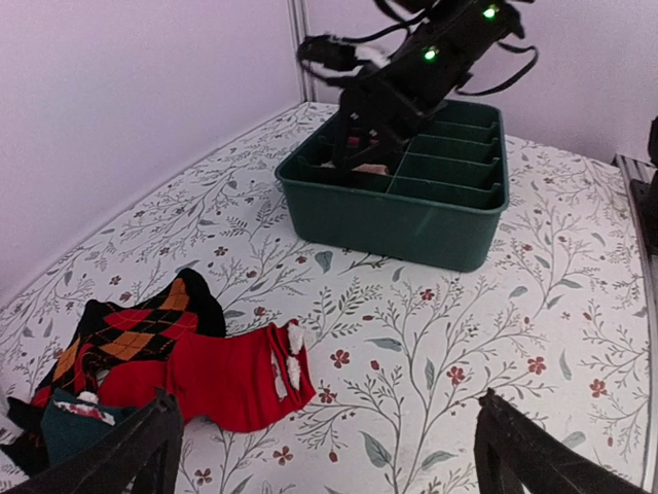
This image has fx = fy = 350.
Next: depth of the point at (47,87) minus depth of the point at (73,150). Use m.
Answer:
-0.069
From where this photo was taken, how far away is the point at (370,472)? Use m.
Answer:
0.203
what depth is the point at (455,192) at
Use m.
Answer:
0.327
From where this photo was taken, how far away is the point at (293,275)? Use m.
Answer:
0.358
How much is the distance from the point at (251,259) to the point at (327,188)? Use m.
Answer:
0.125
